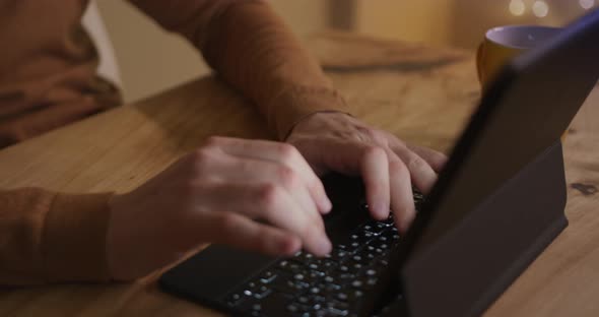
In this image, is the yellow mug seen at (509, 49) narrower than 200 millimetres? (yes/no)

yes

